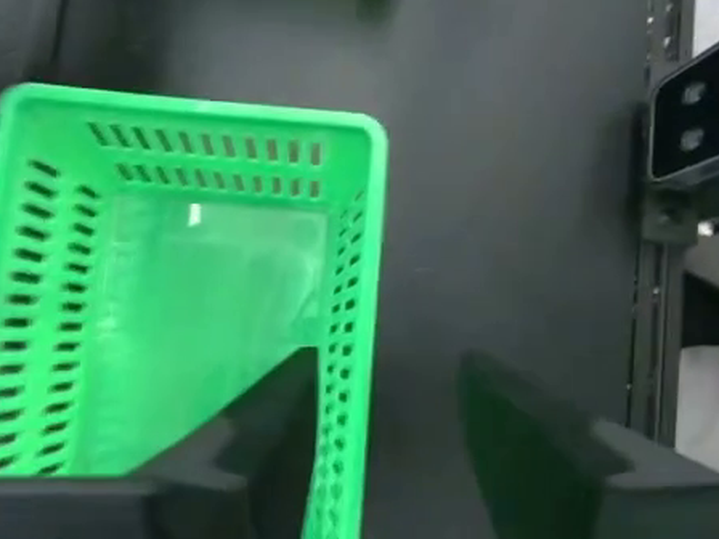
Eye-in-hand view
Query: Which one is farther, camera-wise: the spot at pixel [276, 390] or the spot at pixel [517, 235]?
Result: The spot at pixel [517, 235]
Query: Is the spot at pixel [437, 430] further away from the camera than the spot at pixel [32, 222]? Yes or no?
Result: Yes
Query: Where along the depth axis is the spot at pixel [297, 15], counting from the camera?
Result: Approx. 9.2 inches
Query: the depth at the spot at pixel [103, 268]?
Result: Approx. 8.1 inches
